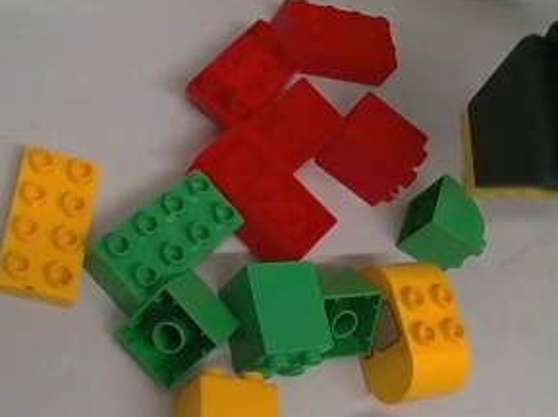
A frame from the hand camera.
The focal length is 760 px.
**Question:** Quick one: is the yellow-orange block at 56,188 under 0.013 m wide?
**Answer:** Nope.

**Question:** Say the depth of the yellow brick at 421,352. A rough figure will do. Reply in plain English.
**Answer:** About 0.32 m from the camera.

